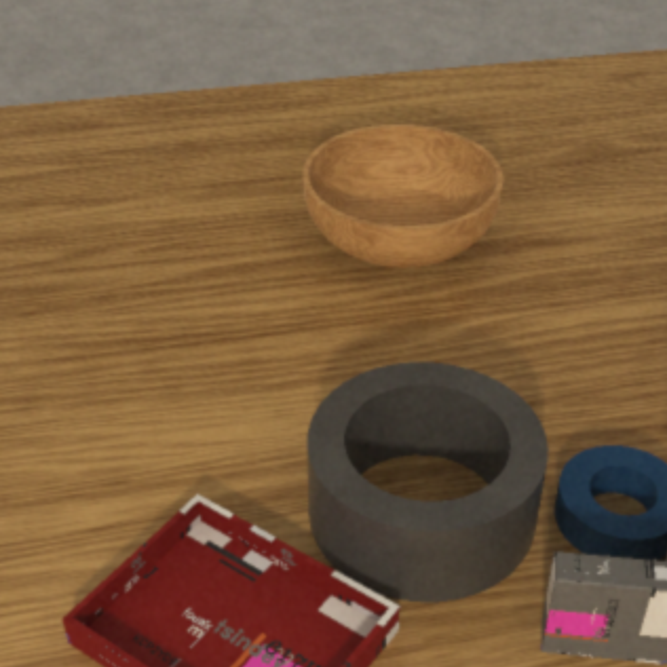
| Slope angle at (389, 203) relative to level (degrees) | 0° |
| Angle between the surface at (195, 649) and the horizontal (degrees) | 0° |
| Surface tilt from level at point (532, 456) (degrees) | 0° |
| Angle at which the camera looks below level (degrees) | 39° |
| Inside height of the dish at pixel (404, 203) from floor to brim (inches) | 1.5 inches |
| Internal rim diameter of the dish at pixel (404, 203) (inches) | 4.6 inches |
